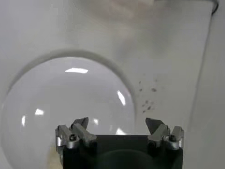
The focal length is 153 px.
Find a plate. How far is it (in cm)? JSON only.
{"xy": [44, 101], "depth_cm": 36.5}
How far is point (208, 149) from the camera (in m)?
0.411
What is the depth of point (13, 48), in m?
0.354
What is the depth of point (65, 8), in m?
0.381
